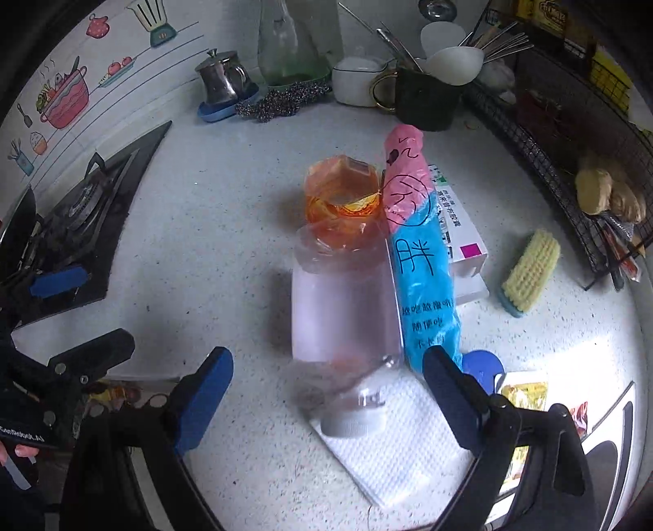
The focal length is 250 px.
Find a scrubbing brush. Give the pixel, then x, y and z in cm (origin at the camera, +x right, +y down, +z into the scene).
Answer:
(530, 271), at (16.9, -0.6, 15.5)

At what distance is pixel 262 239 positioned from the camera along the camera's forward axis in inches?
8.62

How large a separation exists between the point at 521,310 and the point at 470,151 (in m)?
0.21

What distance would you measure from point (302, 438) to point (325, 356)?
0.06 meters

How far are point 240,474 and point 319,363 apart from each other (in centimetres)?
11.5

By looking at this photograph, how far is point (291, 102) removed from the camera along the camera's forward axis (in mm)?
288

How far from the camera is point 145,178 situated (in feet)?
0.98

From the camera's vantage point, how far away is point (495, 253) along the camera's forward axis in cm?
19.0

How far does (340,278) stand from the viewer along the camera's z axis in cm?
18.5

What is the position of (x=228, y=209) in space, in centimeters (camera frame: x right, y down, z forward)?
(-10.6, -7.4, 24.0)

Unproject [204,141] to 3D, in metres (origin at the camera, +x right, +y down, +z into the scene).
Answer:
(-0.197, -0.218, 0.312)

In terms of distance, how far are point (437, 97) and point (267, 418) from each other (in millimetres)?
372

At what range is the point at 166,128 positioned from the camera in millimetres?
362

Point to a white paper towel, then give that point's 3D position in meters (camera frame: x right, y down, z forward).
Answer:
(400, 458), at (0.051, 0.127, 0.135)

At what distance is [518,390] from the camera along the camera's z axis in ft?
0.40

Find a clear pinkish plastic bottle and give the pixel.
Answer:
[343,302]

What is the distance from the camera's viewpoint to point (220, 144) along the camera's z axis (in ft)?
0.98

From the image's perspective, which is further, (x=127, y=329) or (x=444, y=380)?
(x=127, y=329)

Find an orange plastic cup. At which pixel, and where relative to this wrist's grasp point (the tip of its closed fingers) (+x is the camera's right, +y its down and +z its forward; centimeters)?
(341, 195), offset (0.8, -9.4, 3.5)

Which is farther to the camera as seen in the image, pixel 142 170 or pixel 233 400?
pixel 142 170

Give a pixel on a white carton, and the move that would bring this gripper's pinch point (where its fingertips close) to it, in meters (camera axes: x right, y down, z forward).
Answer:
(465, 241), offset (0.105, -0.065, 0.038)

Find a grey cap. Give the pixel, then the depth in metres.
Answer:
[355, 423], 0.138 metres
